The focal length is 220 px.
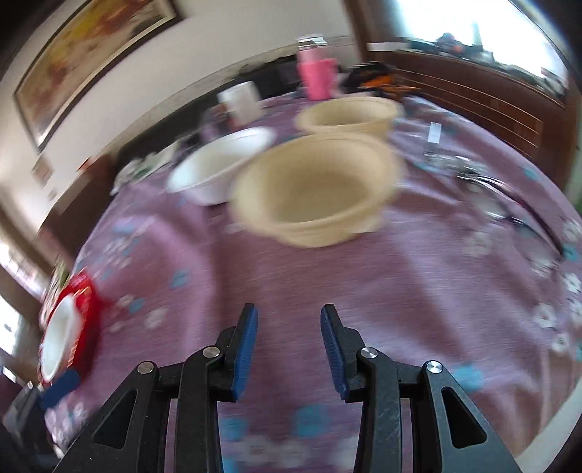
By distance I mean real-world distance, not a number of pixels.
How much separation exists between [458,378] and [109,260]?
0.487 m

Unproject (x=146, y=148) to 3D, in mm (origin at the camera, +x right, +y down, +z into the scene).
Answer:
(-1089, -794, 1336)

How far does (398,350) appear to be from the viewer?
0.110 meters

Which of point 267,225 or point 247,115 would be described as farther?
point 247,115

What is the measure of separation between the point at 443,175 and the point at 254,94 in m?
0.500

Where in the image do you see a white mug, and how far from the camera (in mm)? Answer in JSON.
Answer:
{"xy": [240, 99], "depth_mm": 456}

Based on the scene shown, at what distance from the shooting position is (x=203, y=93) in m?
1.324

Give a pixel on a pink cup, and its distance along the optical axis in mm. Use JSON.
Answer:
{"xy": [317, 78], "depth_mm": 421}

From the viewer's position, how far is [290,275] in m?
0.176

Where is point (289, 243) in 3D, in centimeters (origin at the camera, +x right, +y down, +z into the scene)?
(0.2, -0.6, 19.8)

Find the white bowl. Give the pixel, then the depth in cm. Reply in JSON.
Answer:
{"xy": [221, 163], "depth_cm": 31.9}

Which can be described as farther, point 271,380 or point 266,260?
point 266,260

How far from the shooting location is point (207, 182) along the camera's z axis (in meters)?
0.221

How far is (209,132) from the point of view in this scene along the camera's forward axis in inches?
18.27

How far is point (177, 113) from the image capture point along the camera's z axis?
126.0cm

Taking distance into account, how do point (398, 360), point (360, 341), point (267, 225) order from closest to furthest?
point (360, 341), point (398, 360), point (267, 225)

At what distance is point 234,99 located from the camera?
45.2 cm

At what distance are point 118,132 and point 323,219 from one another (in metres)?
2.134

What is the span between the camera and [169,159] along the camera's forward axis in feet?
1.827

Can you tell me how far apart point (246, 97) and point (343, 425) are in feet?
2.036
